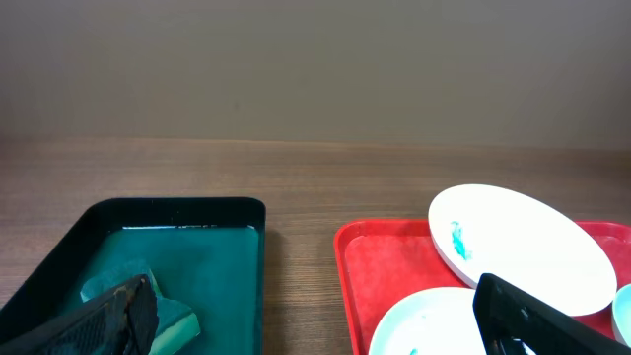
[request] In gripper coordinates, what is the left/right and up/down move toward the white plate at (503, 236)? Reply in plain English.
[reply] The in-plane displacement from the gripper axis to the white plate at (503, 236) amounts to 0.229 m right and 0.161 m down.
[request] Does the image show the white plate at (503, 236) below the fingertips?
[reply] No.
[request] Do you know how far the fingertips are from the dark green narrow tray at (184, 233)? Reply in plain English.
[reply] The Euclidean distance from the gripper fingertips to the dark green narrow tray is 0.304 m.
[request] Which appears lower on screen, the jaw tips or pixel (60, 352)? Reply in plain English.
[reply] Pixel (60, 352) is lower in the image.
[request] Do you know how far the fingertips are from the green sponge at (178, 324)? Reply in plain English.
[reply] The Euclidean distance from the gripper fingertips to the green sponge at (178, 324) is 0.191 m.
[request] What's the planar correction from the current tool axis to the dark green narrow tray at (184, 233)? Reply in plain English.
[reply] To center the dark green narrow tray at (184, 233) on the tool axis, the gripper moves 0.148 m left and 0.141 m down.
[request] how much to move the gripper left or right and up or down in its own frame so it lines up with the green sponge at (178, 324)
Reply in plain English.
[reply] To center the green sponge at (178, 324) on the tool axis, the gripper moves 0.102 m left and 0.131 m down.
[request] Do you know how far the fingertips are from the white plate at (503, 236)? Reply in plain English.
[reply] The Euclidean distance from the gripper fingertips to the white plate at (503, 236) is 0.374 m.
